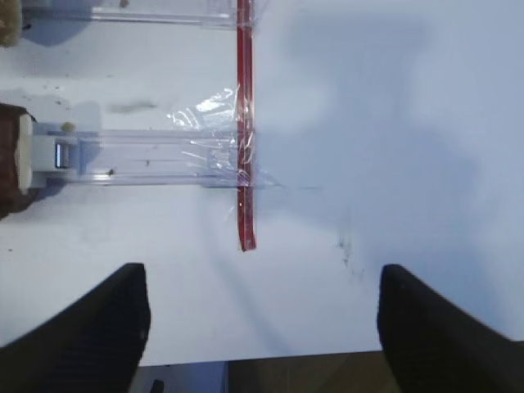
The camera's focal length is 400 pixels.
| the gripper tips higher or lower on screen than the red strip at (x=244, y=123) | Lower |
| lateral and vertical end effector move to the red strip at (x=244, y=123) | Left 1.2 centimeters, then up 1.2 centimeters |
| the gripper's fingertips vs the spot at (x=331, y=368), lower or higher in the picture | Higher |
